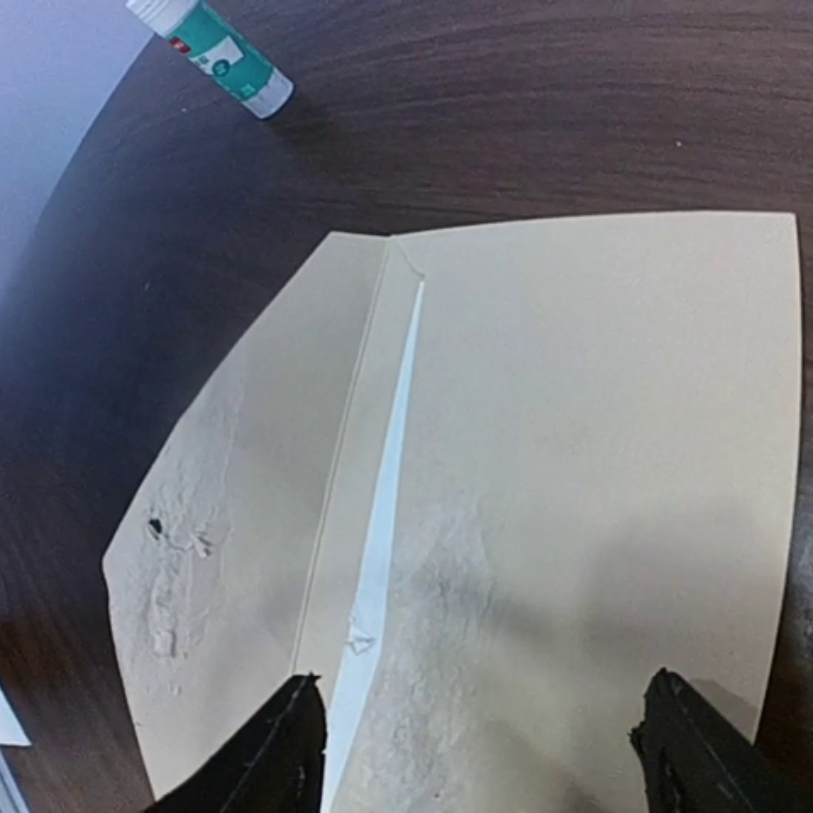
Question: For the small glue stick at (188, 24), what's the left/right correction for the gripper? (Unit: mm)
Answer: 121 mm left

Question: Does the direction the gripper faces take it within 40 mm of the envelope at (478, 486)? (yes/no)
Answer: Yes

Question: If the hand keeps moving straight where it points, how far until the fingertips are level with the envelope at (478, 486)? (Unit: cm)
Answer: ~4.6 cm

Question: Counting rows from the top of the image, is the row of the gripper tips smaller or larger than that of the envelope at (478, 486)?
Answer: Larger

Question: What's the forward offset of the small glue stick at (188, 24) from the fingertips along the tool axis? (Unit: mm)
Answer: ~168 mm

